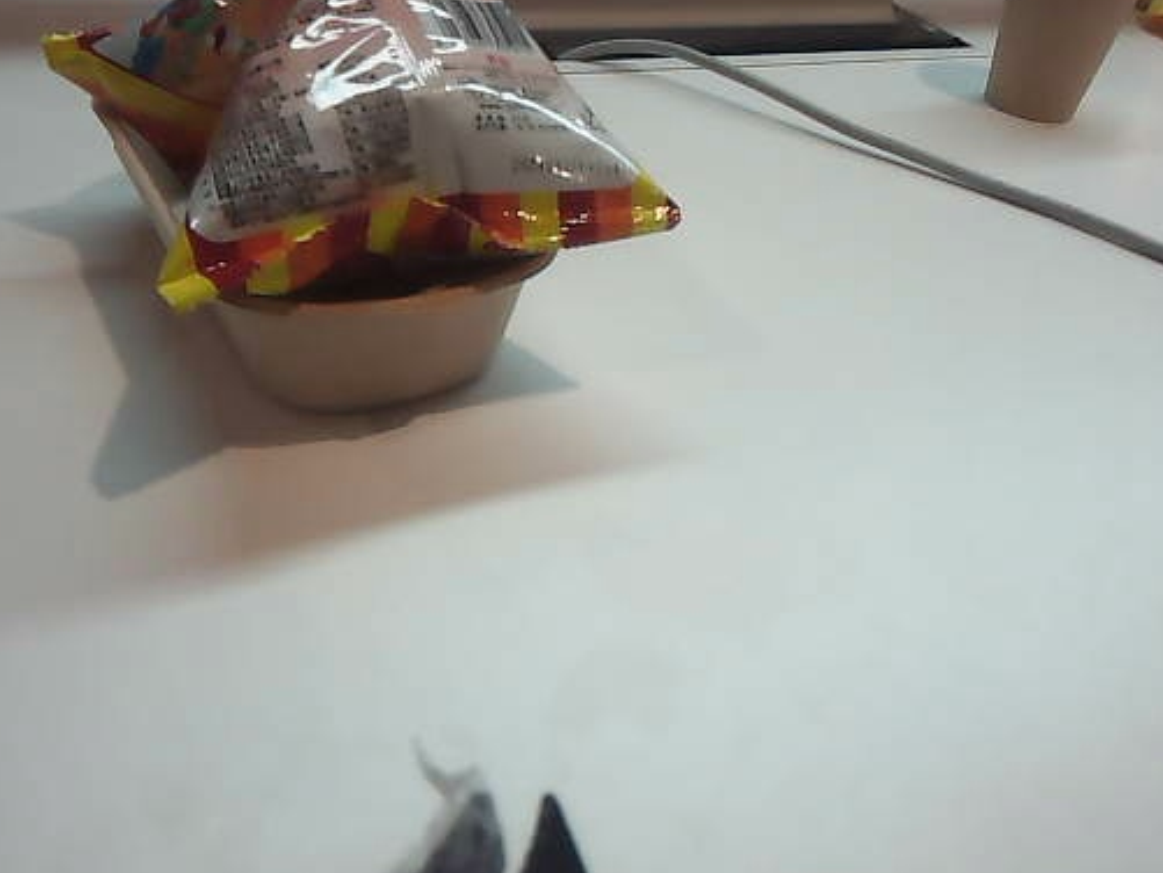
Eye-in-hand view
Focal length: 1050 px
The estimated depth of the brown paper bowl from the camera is 30 cm.
